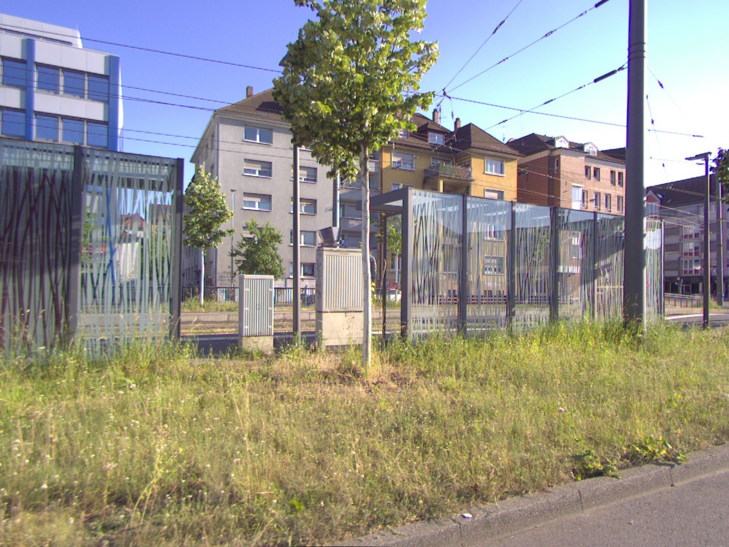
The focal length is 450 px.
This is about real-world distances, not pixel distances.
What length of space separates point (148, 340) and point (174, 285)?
81 centimetres

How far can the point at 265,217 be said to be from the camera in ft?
113

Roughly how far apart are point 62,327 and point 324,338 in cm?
354

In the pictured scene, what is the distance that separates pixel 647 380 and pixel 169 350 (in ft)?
20.4

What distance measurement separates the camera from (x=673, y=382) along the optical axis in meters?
5.98

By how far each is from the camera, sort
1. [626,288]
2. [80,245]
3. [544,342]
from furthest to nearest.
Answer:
1. [626,288]
2. [544,342]
3. [80,245]

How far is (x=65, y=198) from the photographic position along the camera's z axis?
545 cm

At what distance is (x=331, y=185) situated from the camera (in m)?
41.2

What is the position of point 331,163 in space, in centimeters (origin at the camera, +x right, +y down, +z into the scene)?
(-46, -144, 611)

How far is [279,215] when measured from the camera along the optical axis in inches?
1525

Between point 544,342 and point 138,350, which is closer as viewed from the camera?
point 138,350

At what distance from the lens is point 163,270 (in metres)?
6.17

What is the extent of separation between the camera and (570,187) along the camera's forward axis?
55.3 metres

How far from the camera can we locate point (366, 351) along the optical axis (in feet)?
18.9

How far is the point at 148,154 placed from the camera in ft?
18.7

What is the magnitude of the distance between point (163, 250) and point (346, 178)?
8.60 feet

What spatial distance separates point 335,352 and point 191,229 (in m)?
15.1

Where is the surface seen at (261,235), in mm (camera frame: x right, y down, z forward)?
(-7572, -2639, 32526)

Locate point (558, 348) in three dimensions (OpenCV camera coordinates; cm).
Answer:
(324, 120, 771)

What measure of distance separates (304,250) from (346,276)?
32970 mm

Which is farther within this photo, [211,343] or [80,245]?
[211,343]

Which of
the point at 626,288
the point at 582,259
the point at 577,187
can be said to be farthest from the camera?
the point at 577,187

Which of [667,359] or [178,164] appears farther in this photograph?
[667,359]
